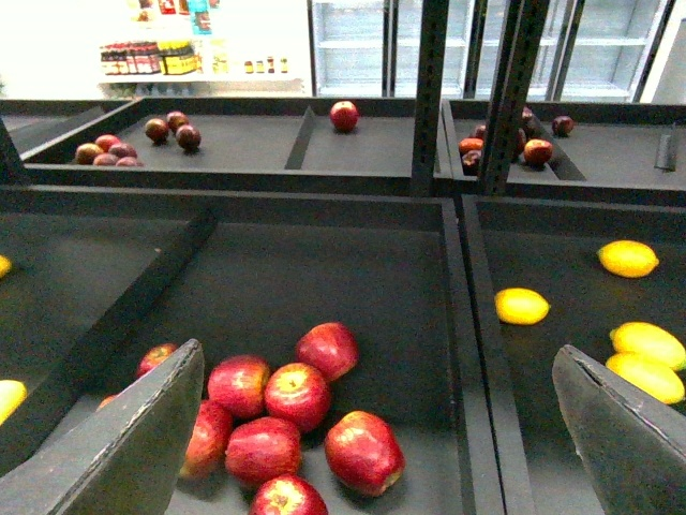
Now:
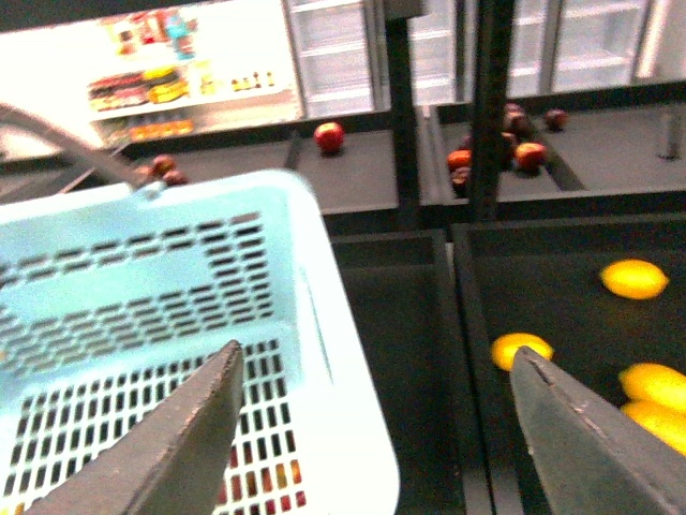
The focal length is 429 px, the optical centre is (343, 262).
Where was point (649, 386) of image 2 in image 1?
[635, 342]
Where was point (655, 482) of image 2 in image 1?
on the gripper
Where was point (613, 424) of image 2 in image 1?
on the gripper
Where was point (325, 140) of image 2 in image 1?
[341, 115]
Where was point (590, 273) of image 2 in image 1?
[587, 252]
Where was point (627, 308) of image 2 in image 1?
[619, 283]
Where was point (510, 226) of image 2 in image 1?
[517, 202]
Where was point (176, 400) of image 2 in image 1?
on the gripper
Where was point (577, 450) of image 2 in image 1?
on the gripper
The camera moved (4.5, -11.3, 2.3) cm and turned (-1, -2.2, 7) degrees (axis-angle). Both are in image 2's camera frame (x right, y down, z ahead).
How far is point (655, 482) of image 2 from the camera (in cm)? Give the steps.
Match in image 1: it moves with the camera, so can't triangulate
Depth by eye ≈ 6.1 cm
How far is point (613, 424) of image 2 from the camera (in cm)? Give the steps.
Match in image 1: it moves with the camera, so can't triangulate
Depth by eye ≈ 7.2 cm
